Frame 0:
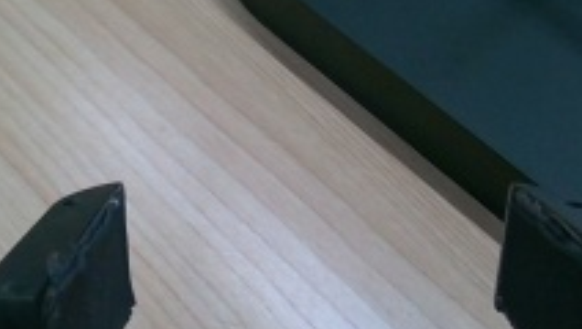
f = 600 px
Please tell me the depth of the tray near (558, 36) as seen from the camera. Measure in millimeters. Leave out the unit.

251

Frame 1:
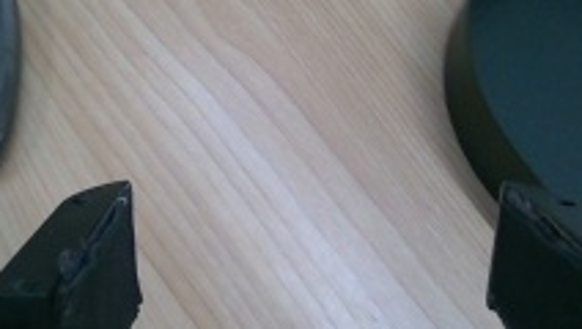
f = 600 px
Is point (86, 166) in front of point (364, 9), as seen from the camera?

yes

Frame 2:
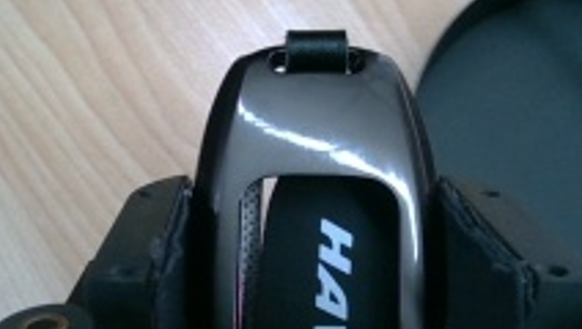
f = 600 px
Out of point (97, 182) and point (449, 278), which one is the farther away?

point (97, 182)

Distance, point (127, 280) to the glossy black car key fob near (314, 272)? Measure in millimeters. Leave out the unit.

28

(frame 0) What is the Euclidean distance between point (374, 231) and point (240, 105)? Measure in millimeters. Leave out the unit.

69

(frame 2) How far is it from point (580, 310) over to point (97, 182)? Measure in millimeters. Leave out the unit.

199

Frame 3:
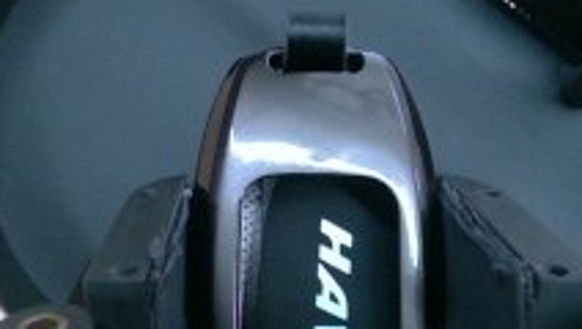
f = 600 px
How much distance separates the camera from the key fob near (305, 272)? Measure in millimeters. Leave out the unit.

86

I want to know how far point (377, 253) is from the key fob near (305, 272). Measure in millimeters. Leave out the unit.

11

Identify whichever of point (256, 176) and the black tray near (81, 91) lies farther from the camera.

black tray near (81, 91)

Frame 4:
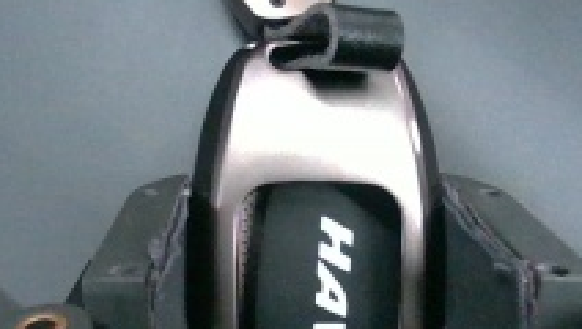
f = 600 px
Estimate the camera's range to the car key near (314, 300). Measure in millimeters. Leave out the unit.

84

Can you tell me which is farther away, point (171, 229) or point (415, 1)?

point (415, 1)

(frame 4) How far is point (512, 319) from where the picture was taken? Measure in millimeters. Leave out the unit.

70

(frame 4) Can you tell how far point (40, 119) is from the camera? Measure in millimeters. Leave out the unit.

114

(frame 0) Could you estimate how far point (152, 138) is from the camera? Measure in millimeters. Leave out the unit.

217

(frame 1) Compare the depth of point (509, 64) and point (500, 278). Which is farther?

point (509, 64)

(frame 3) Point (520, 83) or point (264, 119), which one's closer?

point (264, 119)

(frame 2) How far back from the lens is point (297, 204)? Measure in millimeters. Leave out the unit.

87

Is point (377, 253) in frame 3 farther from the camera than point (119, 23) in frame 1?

no

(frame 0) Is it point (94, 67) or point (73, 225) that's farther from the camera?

point (94, 67)

